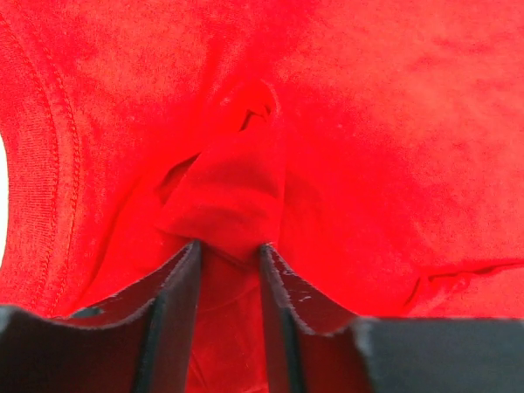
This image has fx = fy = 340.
If the gripper closed right now aiming at the stitched collar at x=57, y=131, on which side of the gripper, from the camera's view, would the stitched collar at x=57, y=131 be left behind, left or right?
[A] right [B] left
B
Sorting detections by x ascending, would the stitched collar at x=57, y=131 come before or after an object sitting exactly at the image centre?
[A] before [B] after
A
